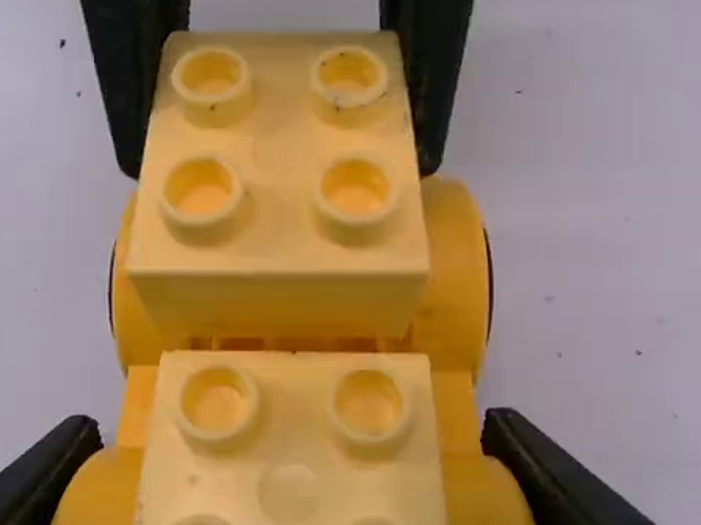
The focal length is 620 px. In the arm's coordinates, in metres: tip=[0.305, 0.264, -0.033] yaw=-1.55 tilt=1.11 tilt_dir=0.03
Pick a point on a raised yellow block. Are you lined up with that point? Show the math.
Raised yellow block: pixel (279, 154)
Where the gripper would land if lowered vertically: (298, 448)
Offset right in the picture ≈ -0.001 m
Offset up in the picture ≈ 0.018 m
Picture right, in the arm's axes = (cos(yaw), sin(yaw)) = (cos(-1.55), sin(-1.55)) = (0.021, -1.000)
Picture up, in the arm's axes = (-sin(yaw), cos(yaw)) = (1.000, 0.021)
Move = offset right * picture right + offset up * picture up = -0.001 * (0.021, -1.000) + 0.018 * (1.000, 0.021) = (0.018, 0.001) m
Target = tip + move = (0.305, 0.264) + (0.018, 0.001) = (0.323, 0.265) m
Distance to move = sqrt(0.018^2 + 0.001^2) = 0.018 m
Lined up (within 0.02 m)? 0.018 < 0.02, so yes
